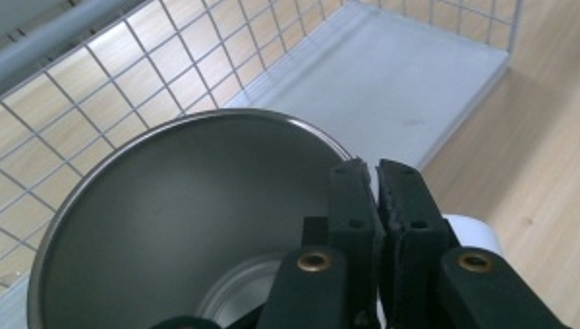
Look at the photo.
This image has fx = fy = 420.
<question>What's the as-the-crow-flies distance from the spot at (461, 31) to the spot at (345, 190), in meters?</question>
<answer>0.303 m</answer>
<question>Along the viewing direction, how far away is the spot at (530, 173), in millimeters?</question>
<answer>251 mm</answer>
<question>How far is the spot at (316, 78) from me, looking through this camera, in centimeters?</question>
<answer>32.6 cm</answer>
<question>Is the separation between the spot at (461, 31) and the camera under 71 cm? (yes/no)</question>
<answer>yes</answer>
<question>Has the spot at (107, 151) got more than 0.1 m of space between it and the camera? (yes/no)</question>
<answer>yes</answer>
